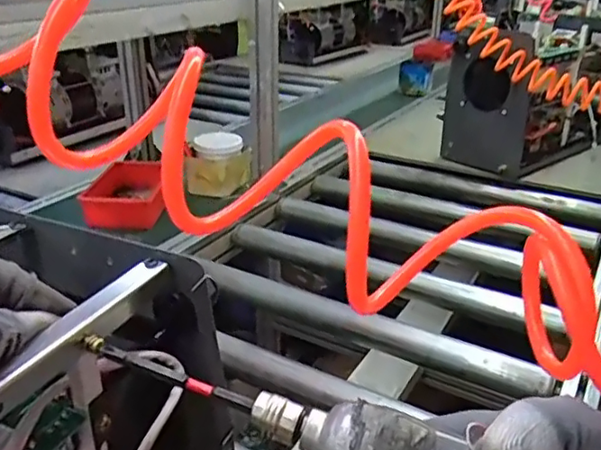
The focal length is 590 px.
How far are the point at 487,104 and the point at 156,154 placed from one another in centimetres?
73.6

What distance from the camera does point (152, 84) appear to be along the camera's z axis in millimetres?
1267

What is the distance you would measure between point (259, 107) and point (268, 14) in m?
0.169

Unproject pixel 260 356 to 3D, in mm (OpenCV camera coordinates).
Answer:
(-51, 169, 756)

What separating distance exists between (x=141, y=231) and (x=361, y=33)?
206.7cm

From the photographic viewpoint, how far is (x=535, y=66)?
115.5 cm

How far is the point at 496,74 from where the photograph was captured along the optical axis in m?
1.218

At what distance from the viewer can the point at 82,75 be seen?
148.6 cm

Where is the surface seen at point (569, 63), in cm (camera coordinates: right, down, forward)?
(58.9, -35.5, 129.9)

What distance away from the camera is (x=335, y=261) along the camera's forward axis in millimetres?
1023

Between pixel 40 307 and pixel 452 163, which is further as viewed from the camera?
pixel 452 163

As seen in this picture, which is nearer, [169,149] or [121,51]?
[169,149]

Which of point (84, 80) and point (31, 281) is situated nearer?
point (31, 281)

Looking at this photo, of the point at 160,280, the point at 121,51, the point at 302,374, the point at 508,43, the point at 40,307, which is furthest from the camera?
the point at 121,51

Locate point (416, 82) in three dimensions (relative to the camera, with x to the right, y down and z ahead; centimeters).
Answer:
(40.6, -49.9, 206.6)

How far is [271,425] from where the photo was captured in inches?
10.43

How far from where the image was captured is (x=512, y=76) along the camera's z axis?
1.206 meters

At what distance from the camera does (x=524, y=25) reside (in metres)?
2.142

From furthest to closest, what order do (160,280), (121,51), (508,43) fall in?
(121,51), (508,43), (160,280)

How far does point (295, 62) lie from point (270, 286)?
5.258ft

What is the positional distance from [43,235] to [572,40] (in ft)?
4.714

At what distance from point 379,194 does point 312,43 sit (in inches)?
55.11

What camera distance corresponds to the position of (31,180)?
1354 mm
